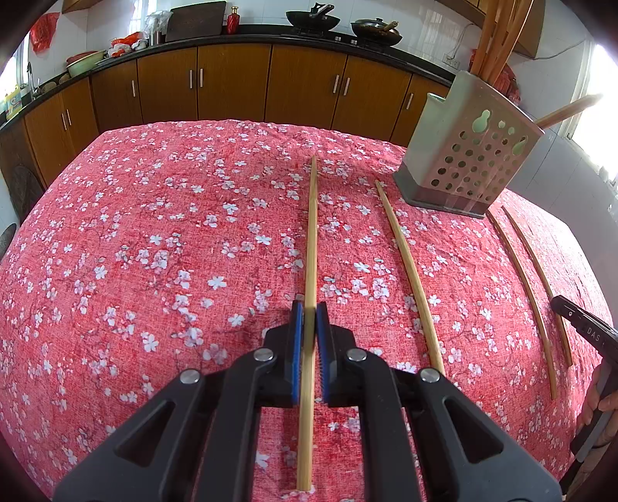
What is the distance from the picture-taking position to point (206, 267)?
5.40 inches

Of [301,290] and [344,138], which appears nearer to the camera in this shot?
[301,290]

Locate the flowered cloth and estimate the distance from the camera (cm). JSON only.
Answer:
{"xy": [154, 251], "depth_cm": 13.6}

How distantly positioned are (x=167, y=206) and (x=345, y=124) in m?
1.284

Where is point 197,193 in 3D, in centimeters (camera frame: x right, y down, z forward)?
(-9.1, -4.9, 17.7)

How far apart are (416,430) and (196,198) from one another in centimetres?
19.8

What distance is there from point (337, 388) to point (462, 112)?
0.203 m

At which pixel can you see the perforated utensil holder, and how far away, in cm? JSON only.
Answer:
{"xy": [469, 154], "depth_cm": 16.7}

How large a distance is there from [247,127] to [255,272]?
21.5cm

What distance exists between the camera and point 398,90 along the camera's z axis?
3.331 feet

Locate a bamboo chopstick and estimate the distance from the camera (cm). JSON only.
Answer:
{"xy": [312, 247], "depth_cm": 15.7}

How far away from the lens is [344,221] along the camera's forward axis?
0.184 meters

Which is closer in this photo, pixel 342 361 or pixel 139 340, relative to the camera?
pixel 342 361

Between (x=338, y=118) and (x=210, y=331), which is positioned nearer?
(x=210, y=331)

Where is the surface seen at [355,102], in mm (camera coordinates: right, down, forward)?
(260, -813, 1087)

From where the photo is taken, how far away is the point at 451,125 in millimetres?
148

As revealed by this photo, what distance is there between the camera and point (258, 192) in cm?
18.9

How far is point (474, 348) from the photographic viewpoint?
0.128 metres

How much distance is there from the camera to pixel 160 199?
0.167 meters

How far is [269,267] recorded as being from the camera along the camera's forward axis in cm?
14.5
